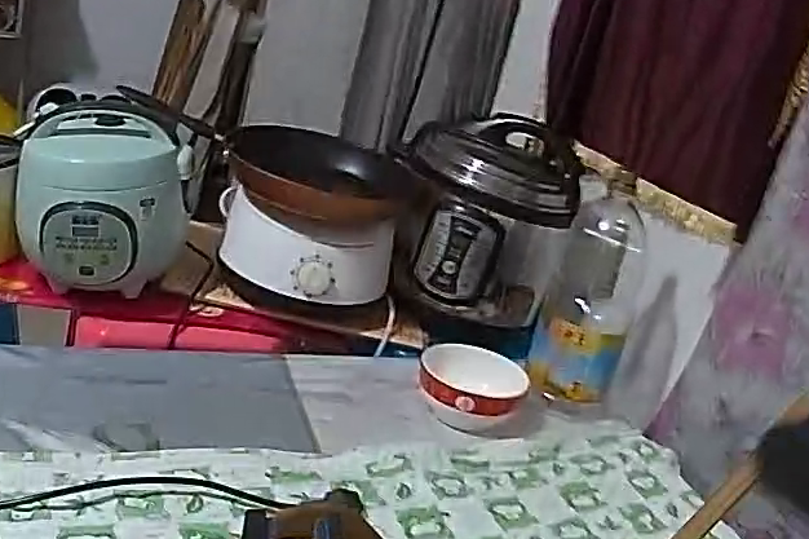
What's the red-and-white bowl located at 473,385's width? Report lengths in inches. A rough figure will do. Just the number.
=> 4
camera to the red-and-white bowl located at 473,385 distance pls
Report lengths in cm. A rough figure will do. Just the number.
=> 83
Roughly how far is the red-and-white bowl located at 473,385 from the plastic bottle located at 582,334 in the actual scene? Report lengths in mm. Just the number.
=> 146
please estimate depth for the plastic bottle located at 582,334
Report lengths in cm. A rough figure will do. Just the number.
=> 86
